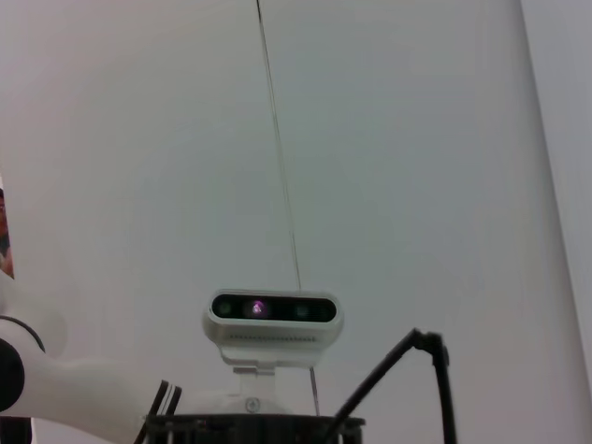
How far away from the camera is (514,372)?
2.613 ft

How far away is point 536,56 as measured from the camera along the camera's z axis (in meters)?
0.80

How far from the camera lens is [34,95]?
0.82 m

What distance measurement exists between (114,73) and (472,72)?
507 millimetres

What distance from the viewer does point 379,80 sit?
80.3 cm

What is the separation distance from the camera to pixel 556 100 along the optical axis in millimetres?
765

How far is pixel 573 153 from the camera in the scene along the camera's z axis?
0.74 metres

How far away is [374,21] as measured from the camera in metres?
0.80

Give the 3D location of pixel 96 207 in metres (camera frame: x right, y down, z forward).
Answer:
(-0.283, -0.021, 0.813)

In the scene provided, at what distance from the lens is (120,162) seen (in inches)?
31.97

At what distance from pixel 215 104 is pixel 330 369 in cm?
41.2

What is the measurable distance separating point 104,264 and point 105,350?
122 mm

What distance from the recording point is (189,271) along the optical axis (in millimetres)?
809

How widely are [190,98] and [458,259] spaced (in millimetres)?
444

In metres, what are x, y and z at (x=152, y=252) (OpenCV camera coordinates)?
(-0.204, 0.044, 0.811)

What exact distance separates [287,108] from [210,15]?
6.66 inches

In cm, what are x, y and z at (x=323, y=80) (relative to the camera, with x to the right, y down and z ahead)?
(3.8, -20.0, 80.3)

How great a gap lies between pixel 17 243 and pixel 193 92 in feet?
1.08
